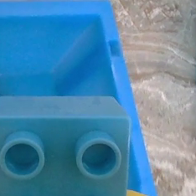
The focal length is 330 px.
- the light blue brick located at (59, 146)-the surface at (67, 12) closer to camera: the light blue brick located at (59, 146)
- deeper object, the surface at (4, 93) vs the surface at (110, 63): the surface at (4, 93)
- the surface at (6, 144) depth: 7 centimeters
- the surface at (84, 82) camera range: 26 centimeters
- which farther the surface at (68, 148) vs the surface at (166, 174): the surface at (166, 174)
